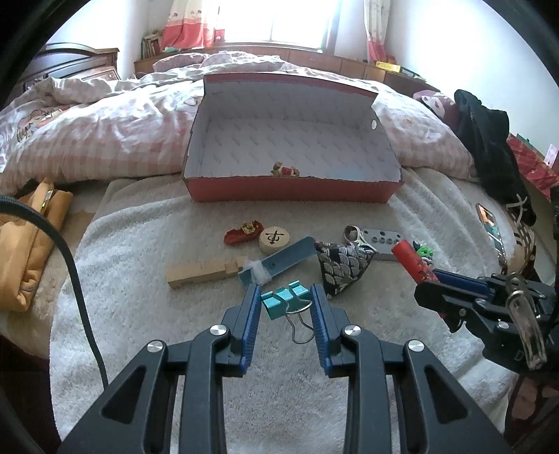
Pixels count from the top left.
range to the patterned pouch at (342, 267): 169 mm.
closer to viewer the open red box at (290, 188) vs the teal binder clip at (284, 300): The teal binder clip.
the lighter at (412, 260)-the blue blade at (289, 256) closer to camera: The lighter.
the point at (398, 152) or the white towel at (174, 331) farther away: The point at (398, 152).
